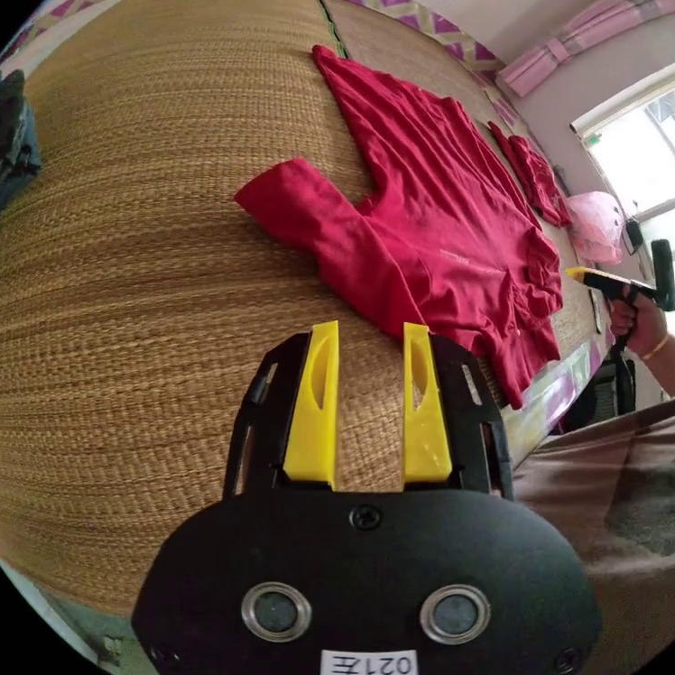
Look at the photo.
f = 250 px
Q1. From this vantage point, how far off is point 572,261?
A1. 67.4 cm.

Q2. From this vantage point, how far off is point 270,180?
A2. 19.3 cm.

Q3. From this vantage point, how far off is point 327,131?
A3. 30.5 cm.

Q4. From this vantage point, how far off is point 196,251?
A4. 21.4 cm.

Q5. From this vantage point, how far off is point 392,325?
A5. 26.7 cm.

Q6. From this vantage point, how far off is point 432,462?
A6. 6.3 cm.

